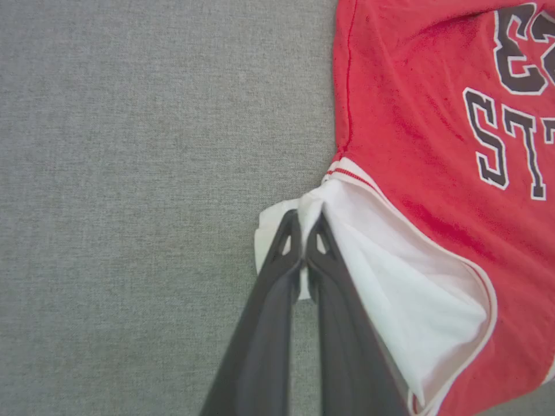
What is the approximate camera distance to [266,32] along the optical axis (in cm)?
18.2

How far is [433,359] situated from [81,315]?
0.595 ft

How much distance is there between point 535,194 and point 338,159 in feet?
0.46

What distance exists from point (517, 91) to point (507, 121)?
0.03 meters

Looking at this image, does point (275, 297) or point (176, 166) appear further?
point (176, 166)

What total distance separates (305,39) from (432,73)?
0.297 feet

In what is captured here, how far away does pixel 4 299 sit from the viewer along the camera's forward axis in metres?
0.15

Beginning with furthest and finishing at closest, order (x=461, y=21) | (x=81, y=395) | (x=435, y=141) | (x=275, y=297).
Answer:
(x=461, y=21)
(x=435, y=141)
(x=81, y=395)
(x=275, y=297)

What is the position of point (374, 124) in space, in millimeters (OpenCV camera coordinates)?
(61, -53, 173)

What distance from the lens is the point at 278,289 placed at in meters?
0.07

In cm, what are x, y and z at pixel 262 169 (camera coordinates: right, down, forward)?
(-0.9, -2.3, 16.5)

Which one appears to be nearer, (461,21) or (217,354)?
(217,354)

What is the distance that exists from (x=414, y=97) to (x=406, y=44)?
42mm

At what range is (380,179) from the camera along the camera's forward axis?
0.540ft

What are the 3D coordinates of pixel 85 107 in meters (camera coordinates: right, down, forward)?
(-0.112, -0.059, 0.165)

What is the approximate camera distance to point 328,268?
0.08 meters

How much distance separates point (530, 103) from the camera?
190 mm

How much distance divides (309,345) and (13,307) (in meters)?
0.15

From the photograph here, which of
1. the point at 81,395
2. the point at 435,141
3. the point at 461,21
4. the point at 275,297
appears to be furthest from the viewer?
the point at 461,21

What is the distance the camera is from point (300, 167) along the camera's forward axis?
0.548 ft

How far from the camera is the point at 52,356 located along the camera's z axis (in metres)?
0.14

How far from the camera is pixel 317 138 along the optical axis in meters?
0.17
